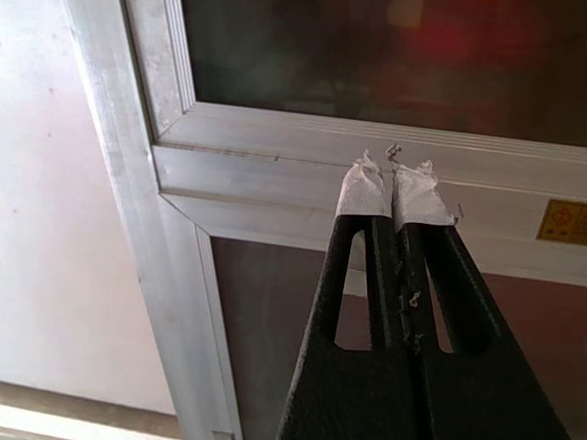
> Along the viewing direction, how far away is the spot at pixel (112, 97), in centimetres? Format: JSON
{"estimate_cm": 36.8}
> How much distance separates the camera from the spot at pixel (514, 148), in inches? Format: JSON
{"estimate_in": 12.9}
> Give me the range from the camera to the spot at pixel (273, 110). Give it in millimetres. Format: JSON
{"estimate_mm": 350}
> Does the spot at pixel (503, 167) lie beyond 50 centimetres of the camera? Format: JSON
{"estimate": false}
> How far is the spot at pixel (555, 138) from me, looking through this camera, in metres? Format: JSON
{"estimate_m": 0.321}
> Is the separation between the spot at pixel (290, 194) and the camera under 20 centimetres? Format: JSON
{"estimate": false}
